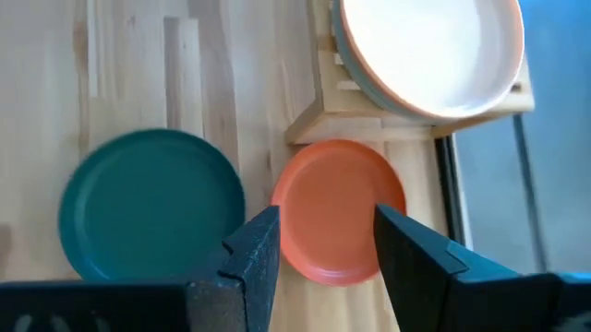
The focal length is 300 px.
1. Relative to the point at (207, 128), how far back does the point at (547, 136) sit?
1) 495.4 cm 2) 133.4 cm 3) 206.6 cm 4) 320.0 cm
2) 133.4 cm
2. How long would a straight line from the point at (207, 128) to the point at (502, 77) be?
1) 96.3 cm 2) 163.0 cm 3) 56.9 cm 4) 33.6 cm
4) 33.6 cm
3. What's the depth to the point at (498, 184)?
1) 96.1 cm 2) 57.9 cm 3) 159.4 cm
3) 159.4 cm
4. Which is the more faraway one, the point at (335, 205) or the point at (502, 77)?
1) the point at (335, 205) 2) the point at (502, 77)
1) the point at (335, 205)
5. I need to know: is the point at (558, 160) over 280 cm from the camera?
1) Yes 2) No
2) No
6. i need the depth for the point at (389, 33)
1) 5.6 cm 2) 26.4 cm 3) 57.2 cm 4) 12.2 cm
2) 26.4 cm
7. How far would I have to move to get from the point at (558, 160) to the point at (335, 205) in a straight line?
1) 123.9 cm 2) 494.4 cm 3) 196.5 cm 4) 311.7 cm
3) 196.5 cm
